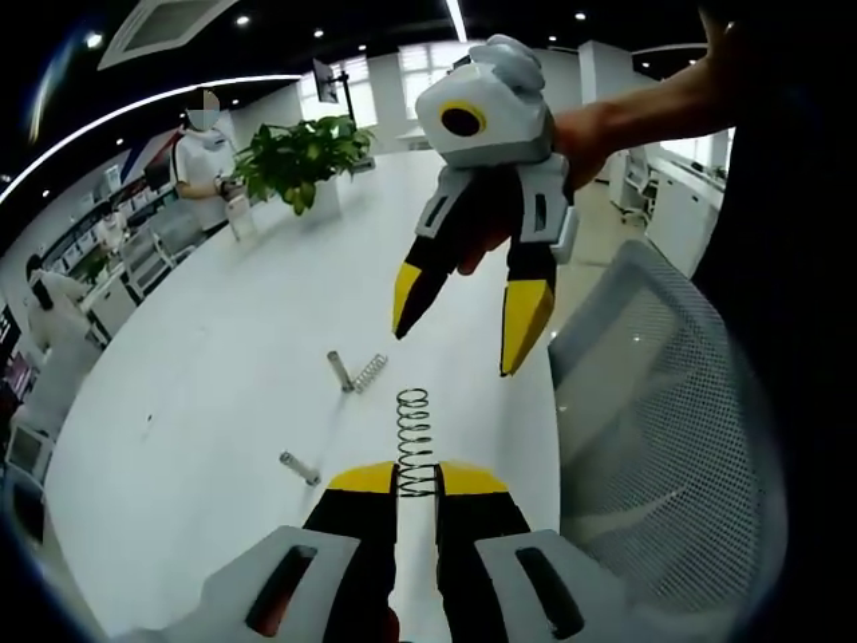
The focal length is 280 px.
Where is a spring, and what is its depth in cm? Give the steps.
Position in the image: (372, 369)
Opposite edges: (355, 388), (384, 357)
Apparent size = √((384 − 355)² + (388 − 357)²) = 42 px
Actual size ≈ 5.0 cm
Depth = focal length × actual size / apparent size = 280 × 5.0 / 42 = 33.3 cm
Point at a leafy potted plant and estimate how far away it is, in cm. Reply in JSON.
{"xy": [287, 161], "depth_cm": 52.8}
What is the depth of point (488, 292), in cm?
40.7
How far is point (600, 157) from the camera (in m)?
0.162
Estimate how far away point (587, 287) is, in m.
1.592
